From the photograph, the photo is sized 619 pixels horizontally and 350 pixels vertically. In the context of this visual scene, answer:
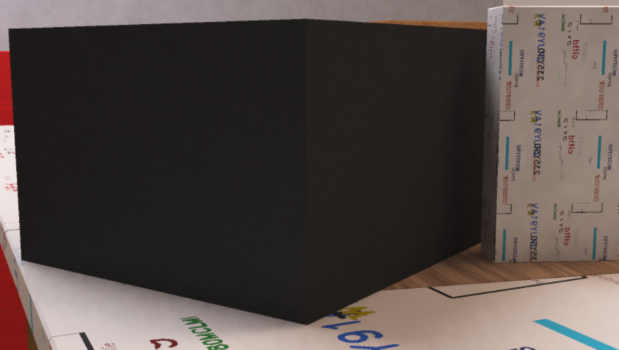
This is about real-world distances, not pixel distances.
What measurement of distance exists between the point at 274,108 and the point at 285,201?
53 millimetres

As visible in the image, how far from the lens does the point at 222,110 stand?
472 mm

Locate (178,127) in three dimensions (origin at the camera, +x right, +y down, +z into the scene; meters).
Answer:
(-0.080, -0.029, 0.494)

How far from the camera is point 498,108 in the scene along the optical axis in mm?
575

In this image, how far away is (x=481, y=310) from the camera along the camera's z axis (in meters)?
0.48

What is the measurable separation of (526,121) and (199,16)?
3.14m

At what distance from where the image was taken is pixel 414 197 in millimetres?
552

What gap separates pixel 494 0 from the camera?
17.921 feet

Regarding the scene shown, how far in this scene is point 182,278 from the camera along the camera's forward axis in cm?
50.8

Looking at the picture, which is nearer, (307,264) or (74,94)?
(307,264)

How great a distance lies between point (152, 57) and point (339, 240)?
0.16 m

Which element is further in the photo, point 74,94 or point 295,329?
point 74,94

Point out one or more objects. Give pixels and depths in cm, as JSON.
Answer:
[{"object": "box", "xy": [551, 134], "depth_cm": 57.8}]

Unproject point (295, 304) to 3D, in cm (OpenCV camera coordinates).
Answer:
(-0.8, 7.3, 45.9)

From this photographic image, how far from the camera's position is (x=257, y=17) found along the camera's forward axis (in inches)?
151.22

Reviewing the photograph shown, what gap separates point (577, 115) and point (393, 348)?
0.25 metres

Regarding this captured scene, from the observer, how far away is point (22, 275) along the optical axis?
572 mm

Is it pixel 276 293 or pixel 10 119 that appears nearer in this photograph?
pixel 276 293
